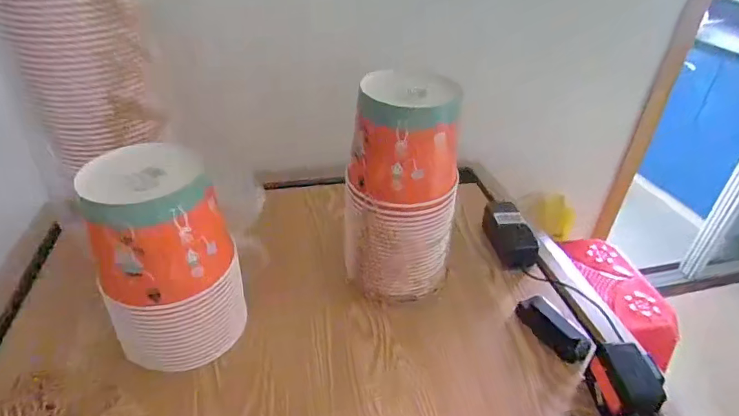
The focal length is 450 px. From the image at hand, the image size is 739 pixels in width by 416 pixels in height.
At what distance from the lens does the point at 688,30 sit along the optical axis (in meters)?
1.14

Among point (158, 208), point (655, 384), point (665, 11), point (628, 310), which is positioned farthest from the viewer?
point (665, 11)

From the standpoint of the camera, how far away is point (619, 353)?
1.768 ft

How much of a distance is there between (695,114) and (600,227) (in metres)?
1.33

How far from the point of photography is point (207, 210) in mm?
508

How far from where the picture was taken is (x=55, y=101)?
23.18 inches

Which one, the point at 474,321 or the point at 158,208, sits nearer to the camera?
the point at 158,208

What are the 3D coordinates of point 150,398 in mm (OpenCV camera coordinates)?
(-263, 229, 545)

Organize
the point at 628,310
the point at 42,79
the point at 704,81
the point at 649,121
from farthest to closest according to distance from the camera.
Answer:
the point at 704,81
the point at 649,121
the point at 628,310
the point at 42,79

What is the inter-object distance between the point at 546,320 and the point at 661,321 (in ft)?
1.43

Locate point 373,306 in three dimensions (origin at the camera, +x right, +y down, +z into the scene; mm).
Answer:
(5, 150, 689)

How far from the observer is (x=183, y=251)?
1.617 ft

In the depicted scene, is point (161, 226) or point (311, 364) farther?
point (311, 364)

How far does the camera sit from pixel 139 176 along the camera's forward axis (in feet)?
1.62

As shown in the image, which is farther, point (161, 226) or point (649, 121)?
point (649, 121)

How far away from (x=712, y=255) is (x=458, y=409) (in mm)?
1930

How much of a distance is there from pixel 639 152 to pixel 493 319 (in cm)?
97.3

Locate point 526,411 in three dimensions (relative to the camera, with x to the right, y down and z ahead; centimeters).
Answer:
(19.3, 25.1, 55.8)

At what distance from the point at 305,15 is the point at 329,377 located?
2.891 ft

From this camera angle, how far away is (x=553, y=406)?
21.96 inches

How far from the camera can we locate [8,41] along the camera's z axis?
21.75 inches

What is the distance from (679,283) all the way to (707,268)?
130 millimetres

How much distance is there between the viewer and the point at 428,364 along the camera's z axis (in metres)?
0.61
